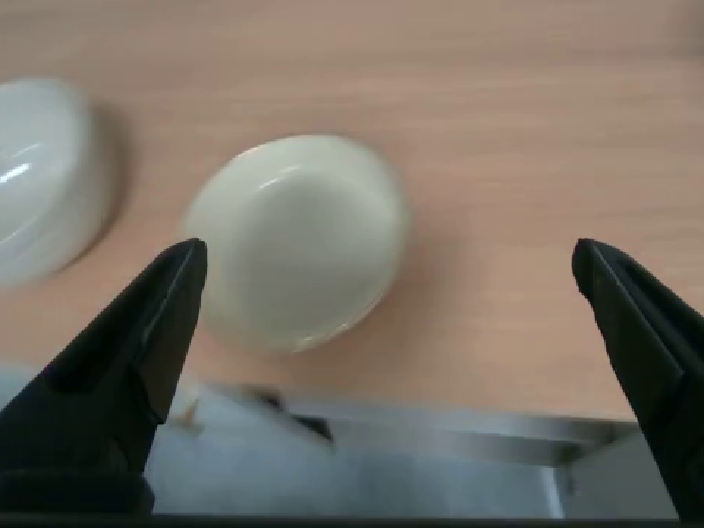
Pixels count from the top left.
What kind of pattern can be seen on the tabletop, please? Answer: A faint wood grain
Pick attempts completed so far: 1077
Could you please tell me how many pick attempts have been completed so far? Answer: 1077 pick attempts
Find the depth of the surface at <553, 365>. Answer: 28.2 cm.
The surface at <575, 85> nearer to the lens than the surface at <417, 276>? Answer: No.
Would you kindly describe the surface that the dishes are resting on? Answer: The dishes are resting on a light brown, wood-look surface.
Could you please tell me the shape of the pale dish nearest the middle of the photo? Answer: Round, slightly oval
